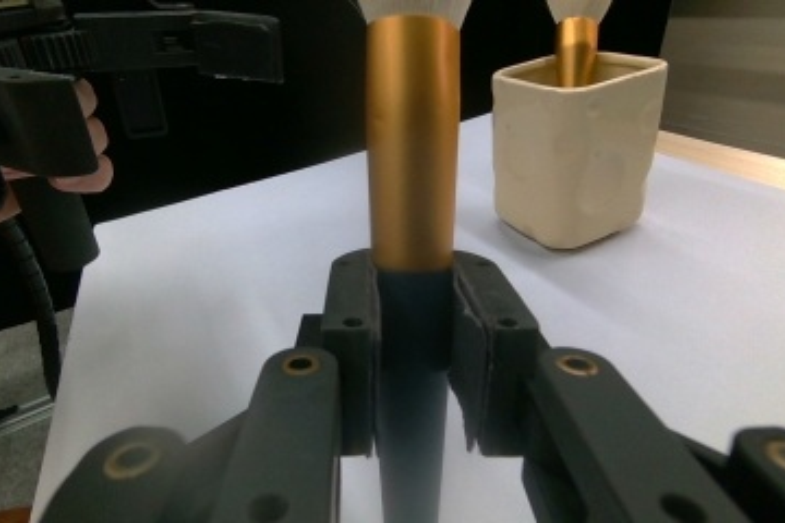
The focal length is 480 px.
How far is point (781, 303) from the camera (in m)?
0.245
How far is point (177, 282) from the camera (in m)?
0.361
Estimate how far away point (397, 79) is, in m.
0.072
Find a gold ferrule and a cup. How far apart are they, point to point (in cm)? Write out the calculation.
Gold ferrule: pixel (411, 59), depth ≈ 7.1 cm
Cup: pixel (574, 134), depth ≈ 26.7 cm
Offset in the image plane ≈ 11.8 cm
Depth offset = 26.7 - 7.1 = 19.6 cm
Straight-line distance = √(offset in the image plane² + depth offset²) = √(11.8² + 19.6²) = 22.9 cm
